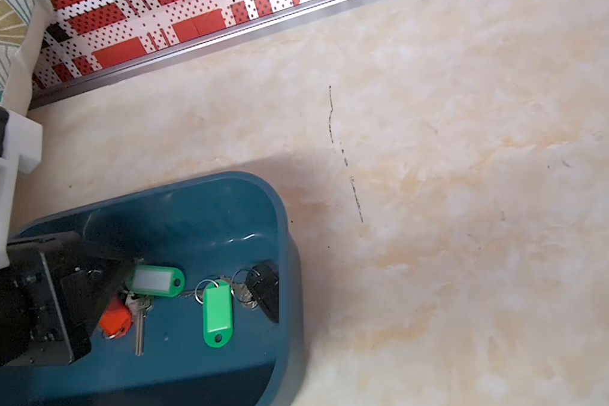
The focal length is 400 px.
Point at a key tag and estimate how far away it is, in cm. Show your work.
Location: (218, 294)
Opposite edges: (212, 280), (215, 347)
Apparent size = sqrt((215 - 212)**2 + (347 - 280)**2) = 67 px
Real size ~ 4.9 cm
Distance = focal length * real size / apparent size = 400 * 4.9 / 67 = 29.3 cm
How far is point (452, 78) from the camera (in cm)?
36.0
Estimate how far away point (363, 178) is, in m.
0.336
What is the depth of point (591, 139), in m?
0.302
